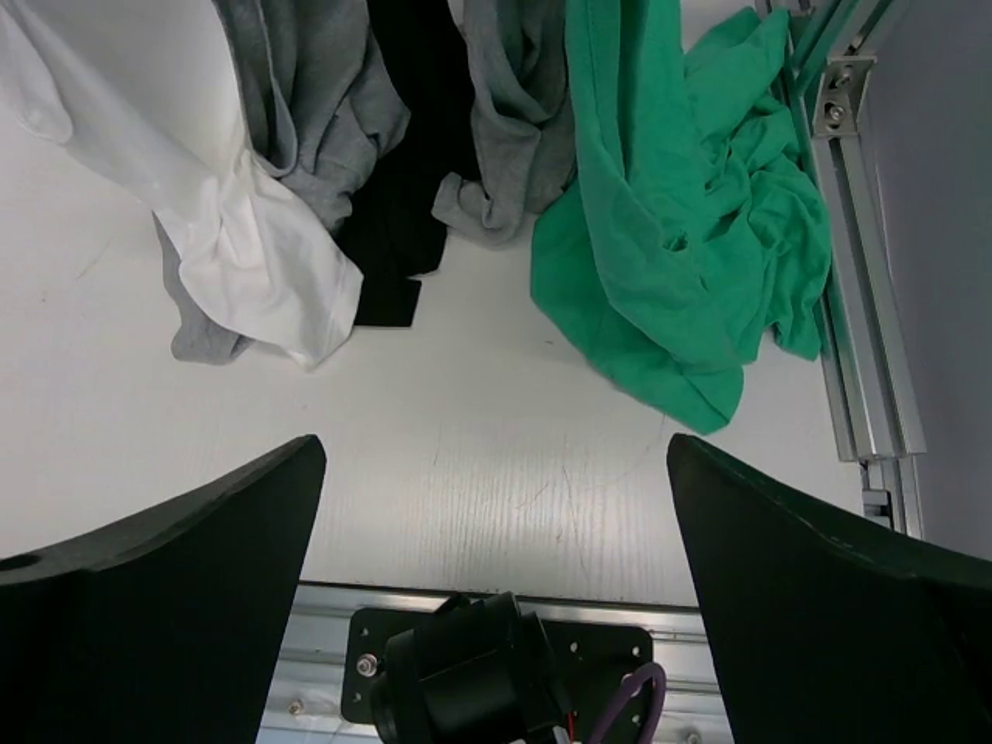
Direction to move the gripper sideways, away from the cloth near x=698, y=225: left.
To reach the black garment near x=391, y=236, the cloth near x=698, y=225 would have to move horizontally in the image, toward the left.
